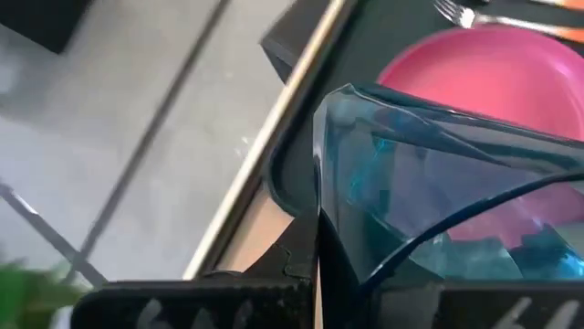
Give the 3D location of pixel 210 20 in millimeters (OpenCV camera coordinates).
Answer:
(-541, -941, 1884)

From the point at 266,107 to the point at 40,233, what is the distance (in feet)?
5.487

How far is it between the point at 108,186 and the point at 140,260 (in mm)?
537

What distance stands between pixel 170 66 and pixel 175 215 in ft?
3.189

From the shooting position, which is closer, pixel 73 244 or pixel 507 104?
pixel 507 104

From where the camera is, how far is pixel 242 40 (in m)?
1.748

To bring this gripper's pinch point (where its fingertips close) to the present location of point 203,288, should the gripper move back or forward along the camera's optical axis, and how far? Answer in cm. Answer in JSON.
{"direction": "back", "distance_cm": 7.6}

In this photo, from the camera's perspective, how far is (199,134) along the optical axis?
165.8cm

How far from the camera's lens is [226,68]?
5.673 ft

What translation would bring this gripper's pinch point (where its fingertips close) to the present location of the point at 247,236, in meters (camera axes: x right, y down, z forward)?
(-0.083, 0.087, 0.349)

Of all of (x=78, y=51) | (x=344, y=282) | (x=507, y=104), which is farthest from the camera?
(x=78, y=51)

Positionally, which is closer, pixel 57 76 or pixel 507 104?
pixel 507 104

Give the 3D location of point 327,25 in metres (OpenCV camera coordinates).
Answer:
(0.055, -0.243, 0.503)

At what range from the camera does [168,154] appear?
1.693 meters

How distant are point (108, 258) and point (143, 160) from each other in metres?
0.579

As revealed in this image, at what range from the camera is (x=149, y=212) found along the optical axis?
1.628 meters

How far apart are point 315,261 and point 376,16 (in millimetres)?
522

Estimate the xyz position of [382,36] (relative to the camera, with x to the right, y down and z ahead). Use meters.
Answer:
(0.144, -0.214, 0.479)

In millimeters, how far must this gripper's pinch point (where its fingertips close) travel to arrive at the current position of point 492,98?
388

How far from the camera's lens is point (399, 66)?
1.338 ft

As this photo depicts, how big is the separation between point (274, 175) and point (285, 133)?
2.66 inches

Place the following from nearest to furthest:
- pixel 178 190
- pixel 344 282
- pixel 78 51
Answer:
pixel 344 282 → pixel 178 190 → pixel 78 51

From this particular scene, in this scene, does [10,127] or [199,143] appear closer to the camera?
[199,143]

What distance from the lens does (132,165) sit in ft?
5.772

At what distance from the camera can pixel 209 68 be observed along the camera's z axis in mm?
1772

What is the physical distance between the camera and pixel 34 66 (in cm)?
236.6

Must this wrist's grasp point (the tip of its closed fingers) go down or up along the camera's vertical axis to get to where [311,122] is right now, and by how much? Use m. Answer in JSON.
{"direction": "up", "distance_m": 0.090}
